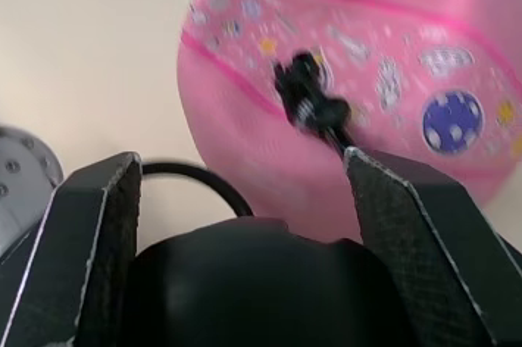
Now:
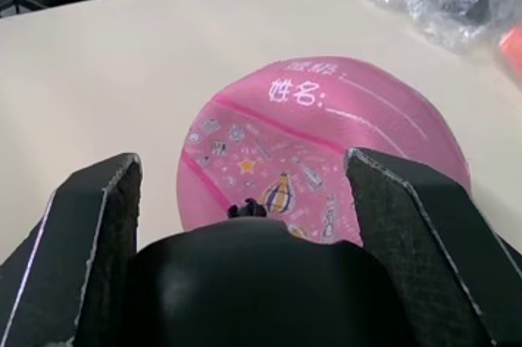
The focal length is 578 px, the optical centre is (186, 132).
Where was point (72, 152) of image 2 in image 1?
[42, 88]
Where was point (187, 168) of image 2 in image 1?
[194, 54]
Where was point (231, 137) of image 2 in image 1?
[245, 15]
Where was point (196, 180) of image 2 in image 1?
[208, 66]
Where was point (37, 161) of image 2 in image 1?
[1, 100]
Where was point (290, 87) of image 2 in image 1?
out of view
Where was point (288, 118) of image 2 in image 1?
out of view
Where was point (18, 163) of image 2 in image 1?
out of view
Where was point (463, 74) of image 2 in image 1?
out of view
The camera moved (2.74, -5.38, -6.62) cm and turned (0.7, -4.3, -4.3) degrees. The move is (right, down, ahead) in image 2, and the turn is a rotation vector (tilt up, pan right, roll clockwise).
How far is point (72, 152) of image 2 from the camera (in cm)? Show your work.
Match in image 1: (42, 88)
Lens distortion: small
Without the rotation = (42, 88) rotated by (-0.7, 4.3, 4.3) degrees = (91, 87)
Parallax in y = 87 - 152 = -65 px
Pixels from centre = 87 - 132 = -45 px
Depth = (focal length * move down - pixels from centre * move ahead) / parallax = (578 * (-5.38) - (-45) * (-6.62)) / (-65) = (-3109.64 - 297.9) / (-65) = -3407.54 / (-65) = 52.4 cm
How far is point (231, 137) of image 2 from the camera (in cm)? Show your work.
Match in image 1: (245, 15)
Lens distortion: small
Without the rotation = (245, 15) rotated by (-0.7, 4.3, 4.3) degrees = (297, 27)
Parallax in y = 27 - 137 = -110 px
Pixels from centre = 27 - 132 = -105 px
Depth = (focal length * move down - pixels from centre * move ahead) / parallax = (578 * (-5.38) - (-105) * (-6.62)) / (-110) = (-3109.64 - 695.1) / (-110) = -3804.74 / (-110) = 34.6 cm
